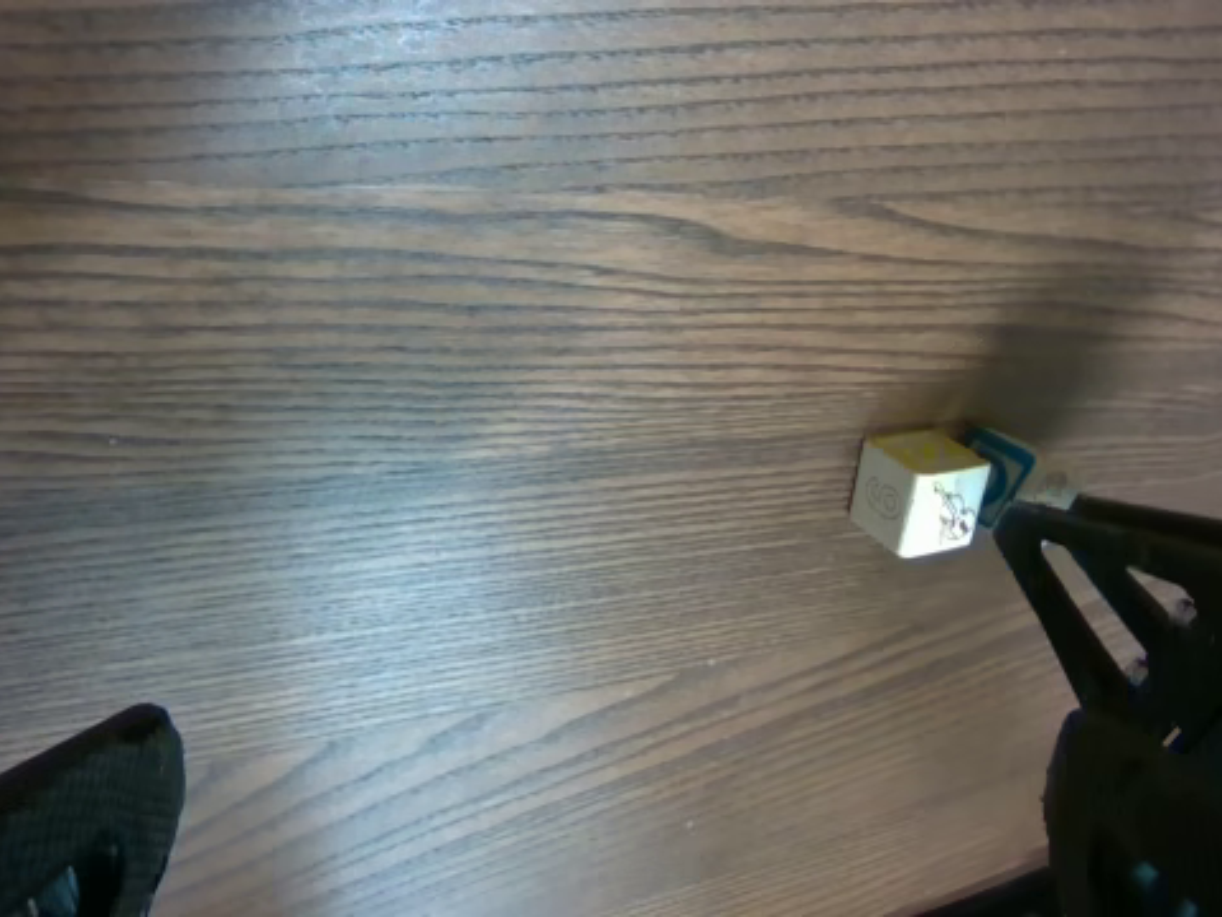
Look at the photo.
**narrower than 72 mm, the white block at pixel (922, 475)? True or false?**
True.

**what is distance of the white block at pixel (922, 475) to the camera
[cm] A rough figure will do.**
26 cm.

